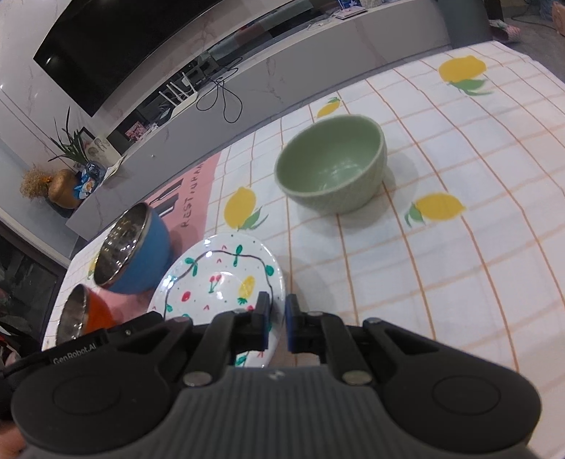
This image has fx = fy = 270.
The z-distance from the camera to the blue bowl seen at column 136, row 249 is eleven inches.
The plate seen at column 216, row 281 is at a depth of eight inches.
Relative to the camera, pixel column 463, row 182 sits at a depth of seven inches.
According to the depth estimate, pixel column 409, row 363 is two inches from the camera.
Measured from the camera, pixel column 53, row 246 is seventy-five inches away.
